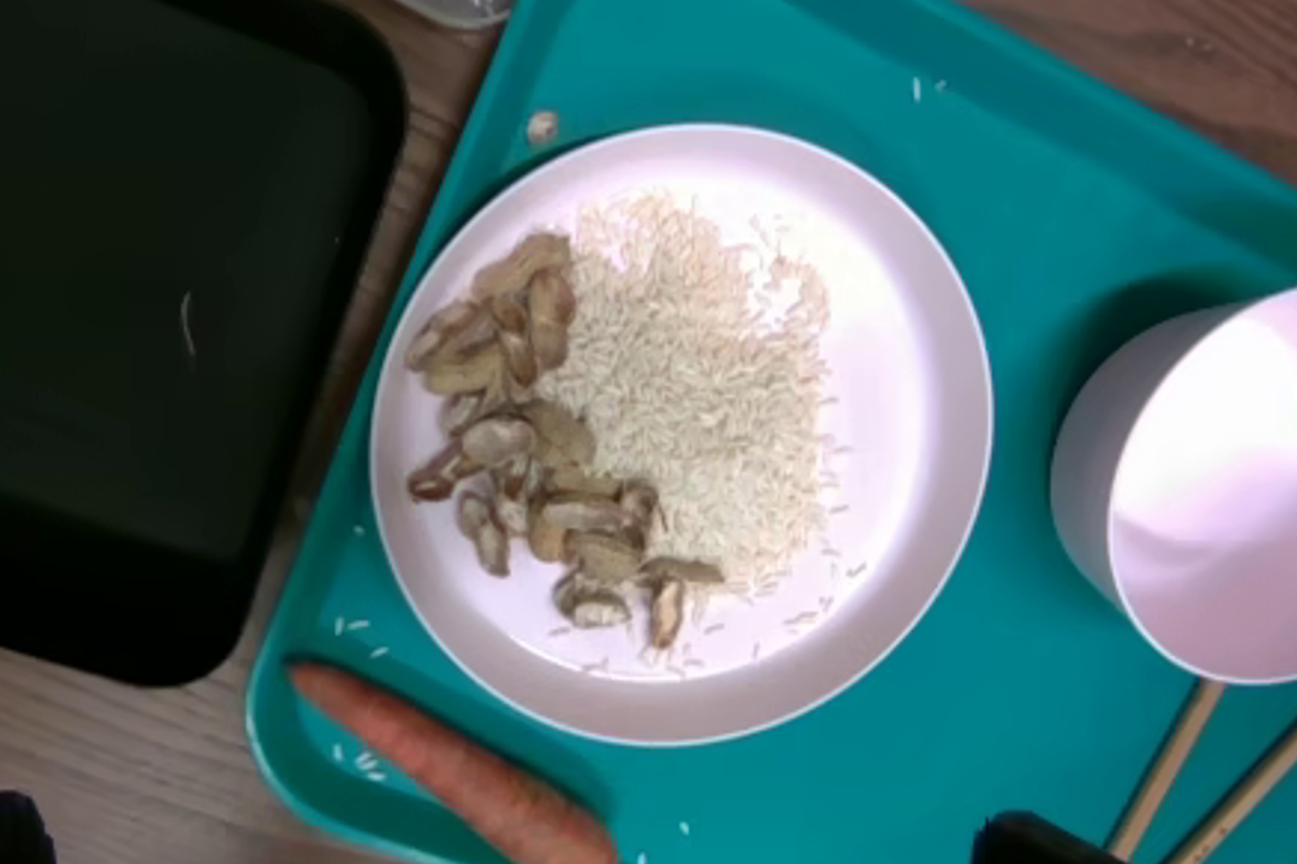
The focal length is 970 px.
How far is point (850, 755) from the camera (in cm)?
34.1
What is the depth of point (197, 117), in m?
0.265
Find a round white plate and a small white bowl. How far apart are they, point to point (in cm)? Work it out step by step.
Round white plate: at (779, 648), depth ≈ 32.1 cm
Small white bowl: at (1259, 443), depth ≈ 31.8 cm
Gap across the image ≈ 17.4 cm
Depth gap = 32.1 - 31.8 = 0.3 cm
Straight-line distance = √(gap across the image² + depth gap²) = √(17.4² + 0.3²) = 17.4 cm
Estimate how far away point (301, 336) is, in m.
0.284
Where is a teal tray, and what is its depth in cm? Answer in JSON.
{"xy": [1114, 227], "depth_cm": 29.9}
